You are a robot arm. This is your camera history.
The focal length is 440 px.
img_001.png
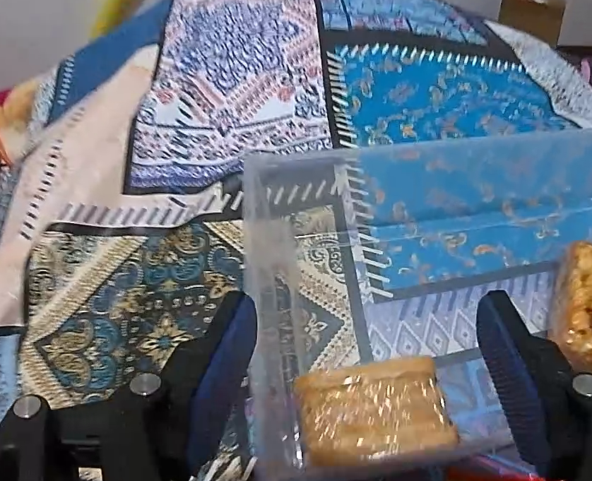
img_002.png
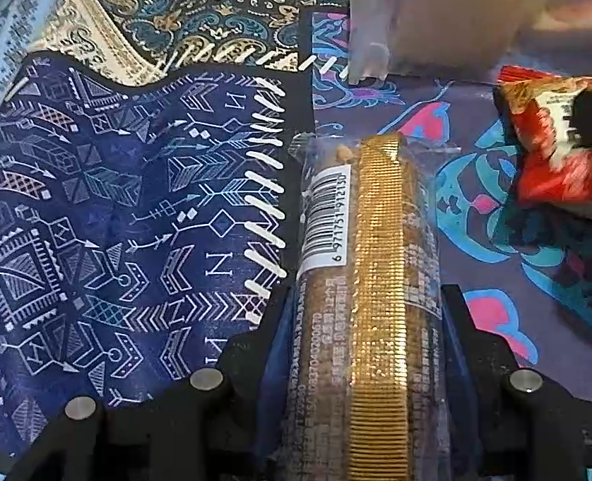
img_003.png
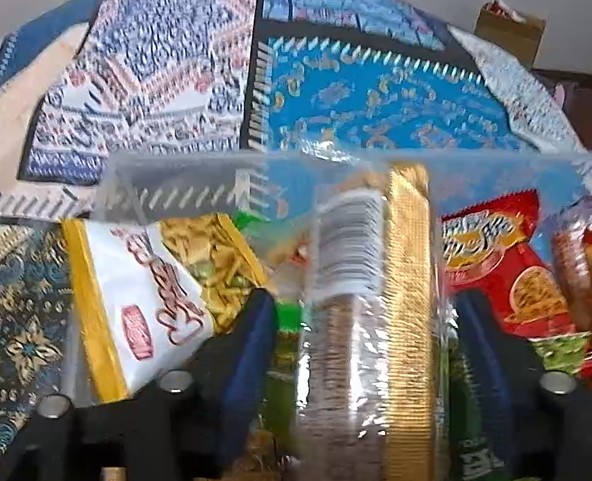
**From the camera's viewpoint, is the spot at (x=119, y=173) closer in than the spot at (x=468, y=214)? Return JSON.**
{"answer": true}

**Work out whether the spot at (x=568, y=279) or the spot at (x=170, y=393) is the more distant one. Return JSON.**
{"answer": "spot at (x=568, y=279)"}

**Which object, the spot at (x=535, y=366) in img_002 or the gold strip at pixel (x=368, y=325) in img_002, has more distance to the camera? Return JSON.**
{"answer": "spot at (x=535, y=366) in img_002"}

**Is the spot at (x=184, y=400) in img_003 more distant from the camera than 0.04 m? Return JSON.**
{"answer": true}

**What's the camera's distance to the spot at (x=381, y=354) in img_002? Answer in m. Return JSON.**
{"answer_m": 0.091}

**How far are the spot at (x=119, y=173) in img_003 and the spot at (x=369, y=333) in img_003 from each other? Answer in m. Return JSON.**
{"answer_m": 0.133}

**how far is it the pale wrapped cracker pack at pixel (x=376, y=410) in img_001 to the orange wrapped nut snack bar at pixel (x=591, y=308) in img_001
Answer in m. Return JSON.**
{"answer_m": 0.143}

